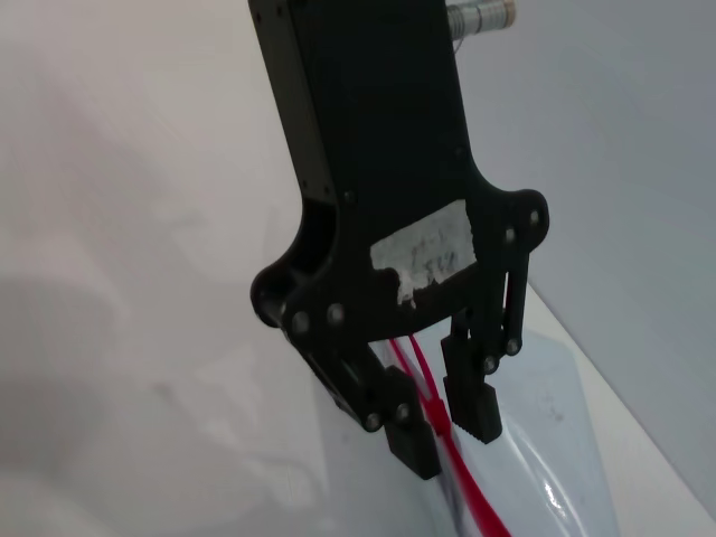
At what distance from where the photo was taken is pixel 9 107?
41.5 cm

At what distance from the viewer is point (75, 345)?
1.049 ft

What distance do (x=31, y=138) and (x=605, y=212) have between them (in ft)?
1.164

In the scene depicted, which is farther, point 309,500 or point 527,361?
point 527,361

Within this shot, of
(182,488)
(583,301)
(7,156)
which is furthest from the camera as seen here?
(583,301)

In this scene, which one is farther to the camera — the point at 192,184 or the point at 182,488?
the point at 192,184

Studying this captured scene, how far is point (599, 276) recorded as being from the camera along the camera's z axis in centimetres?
45.2

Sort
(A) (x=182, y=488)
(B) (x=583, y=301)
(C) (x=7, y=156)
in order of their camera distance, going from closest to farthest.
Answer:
(A) (x=182, y=488), (C) (x=7, y=156), (B) (x=583, y=301)

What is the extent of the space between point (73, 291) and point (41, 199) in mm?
68

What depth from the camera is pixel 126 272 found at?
36.2cm

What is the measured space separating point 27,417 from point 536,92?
14.29 inches

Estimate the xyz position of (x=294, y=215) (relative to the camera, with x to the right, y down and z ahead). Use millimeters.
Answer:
(-47, -36, 450)

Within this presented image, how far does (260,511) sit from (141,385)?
81 mm

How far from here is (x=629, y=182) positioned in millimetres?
416

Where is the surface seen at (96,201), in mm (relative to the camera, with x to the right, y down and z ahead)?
(-153, -39, 389)

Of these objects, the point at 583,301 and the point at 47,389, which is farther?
the point at 583,301

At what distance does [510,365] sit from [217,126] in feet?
0.859

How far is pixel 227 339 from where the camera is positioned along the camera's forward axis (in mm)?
357

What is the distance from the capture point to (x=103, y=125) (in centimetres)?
43.7

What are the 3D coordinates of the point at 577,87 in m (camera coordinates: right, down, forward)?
(0.133, -0.115, 0.429)

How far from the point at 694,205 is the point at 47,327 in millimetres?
345

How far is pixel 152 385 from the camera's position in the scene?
321 mm

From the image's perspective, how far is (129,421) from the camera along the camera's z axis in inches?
11.95
